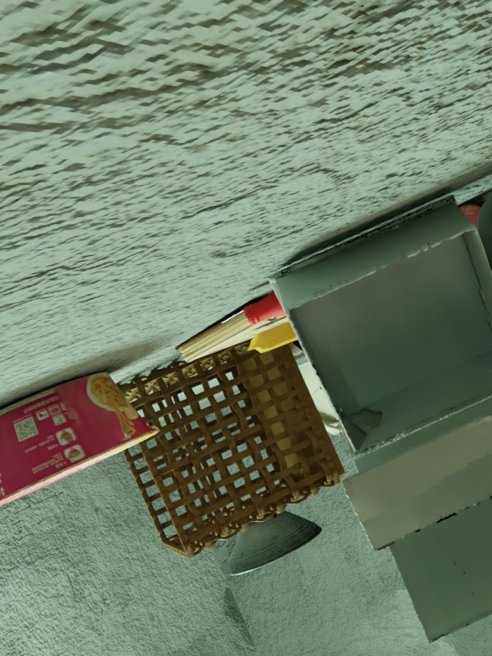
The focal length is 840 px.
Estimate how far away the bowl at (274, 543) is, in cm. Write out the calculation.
Endpoints: (227, 572), (319, 526)
Actual size ≈ 13.9 cm
Size in pixels = √((319 - 227)² + (572 - 526)²) = 103 px
Depth = focal length · actual size / size in pixels = 840 · 13.9 / 103 = 113.4 cm
